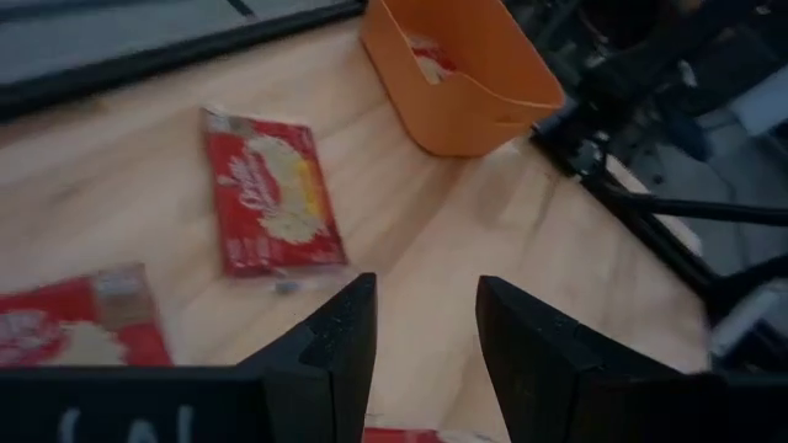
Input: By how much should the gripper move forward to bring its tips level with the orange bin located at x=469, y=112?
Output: around 35.3 centimetres
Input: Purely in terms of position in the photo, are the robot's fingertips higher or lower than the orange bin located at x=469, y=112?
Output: lower
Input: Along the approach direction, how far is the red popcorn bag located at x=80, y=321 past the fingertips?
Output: around 9.7 centimetres
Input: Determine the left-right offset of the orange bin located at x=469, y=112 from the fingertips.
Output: right: 6.8 centimetres
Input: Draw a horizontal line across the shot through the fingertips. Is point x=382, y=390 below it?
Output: yes
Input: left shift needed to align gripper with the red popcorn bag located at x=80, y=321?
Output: yes
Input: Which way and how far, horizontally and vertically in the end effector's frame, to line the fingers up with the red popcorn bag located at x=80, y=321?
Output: left: 19.2 centimetres, then down: 7.4 centimetres
